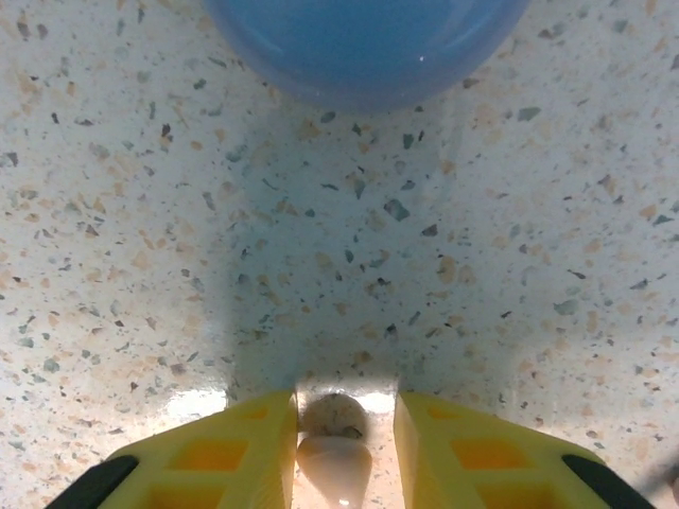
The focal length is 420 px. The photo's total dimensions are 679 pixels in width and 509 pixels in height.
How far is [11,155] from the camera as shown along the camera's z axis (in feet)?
0.255

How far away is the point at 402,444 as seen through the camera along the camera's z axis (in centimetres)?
8.7

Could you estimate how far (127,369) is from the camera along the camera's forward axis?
92 mm

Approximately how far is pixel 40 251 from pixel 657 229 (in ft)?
0.398

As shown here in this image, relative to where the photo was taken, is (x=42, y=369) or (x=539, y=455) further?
(x=42, y=369)

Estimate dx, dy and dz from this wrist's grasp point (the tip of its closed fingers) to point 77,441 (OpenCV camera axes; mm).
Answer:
(-65, 9, 6)

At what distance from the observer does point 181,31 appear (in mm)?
70

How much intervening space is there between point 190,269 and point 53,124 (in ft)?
0.119

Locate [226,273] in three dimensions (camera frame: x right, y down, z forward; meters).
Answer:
(-0.023, 0.003, 0.084)

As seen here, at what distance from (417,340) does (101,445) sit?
0.080m

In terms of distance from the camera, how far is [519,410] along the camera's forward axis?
0.300 ft

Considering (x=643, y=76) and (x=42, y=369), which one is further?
(x=42, y=369)

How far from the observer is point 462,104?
72 millimetres

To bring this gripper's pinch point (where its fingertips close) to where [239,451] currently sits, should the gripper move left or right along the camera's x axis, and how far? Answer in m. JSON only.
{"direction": "left", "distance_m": 0.019}

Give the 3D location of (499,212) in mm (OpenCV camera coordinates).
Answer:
(30, -9, 78)

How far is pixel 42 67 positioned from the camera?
0.239 ft

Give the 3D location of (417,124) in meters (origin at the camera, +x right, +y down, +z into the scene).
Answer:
(0.014, -0.024, 0.074)

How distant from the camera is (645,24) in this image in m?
0.068

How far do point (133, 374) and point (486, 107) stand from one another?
9.1 cm

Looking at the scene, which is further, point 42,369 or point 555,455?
point 42,369

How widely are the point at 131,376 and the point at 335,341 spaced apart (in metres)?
0.047

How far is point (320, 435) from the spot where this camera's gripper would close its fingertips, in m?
0.009

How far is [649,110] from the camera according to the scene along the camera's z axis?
0.235 feet

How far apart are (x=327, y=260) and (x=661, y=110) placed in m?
0.065
